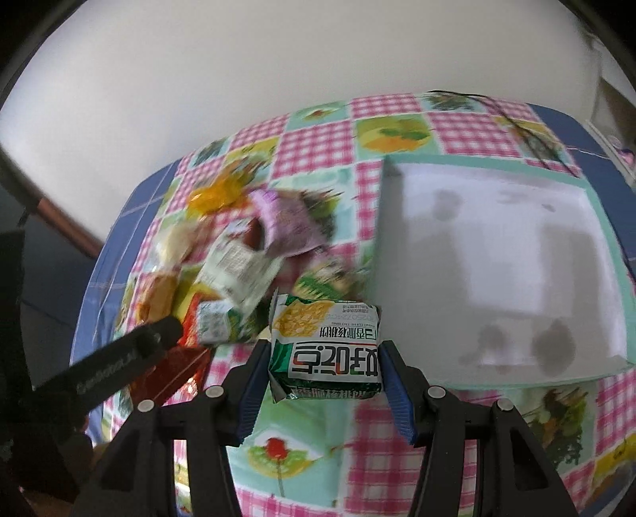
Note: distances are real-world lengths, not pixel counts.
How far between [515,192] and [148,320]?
0.468 meters

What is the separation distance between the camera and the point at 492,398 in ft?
0.462

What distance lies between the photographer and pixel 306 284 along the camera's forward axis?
21.1cm

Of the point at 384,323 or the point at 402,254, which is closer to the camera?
the point at 384,323

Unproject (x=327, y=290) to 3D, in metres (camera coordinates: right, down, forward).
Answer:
(0.004, 0.009, 0.204)

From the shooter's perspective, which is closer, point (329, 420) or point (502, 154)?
point (329, 420)

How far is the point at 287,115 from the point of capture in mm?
407

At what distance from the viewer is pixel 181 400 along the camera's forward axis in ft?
0.704

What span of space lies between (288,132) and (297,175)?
13.2 cm

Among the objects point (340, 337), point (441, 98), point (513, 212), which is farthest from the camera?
point (441, 98)

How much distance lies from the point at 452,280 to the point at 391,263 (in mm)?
58

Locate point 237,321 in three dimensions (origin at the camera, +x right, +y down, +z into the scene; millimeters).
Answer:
(-75, 37, 205)

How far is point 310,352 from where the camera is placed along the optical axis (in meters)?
0.111

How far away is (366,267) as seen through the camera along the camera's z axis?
0.738 feet

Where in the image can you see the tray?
(612, 254)

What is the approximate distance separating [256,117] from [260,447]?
1.833 ft

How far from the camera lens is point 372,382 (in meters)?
0.099

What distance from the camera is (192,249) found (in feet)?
1.037
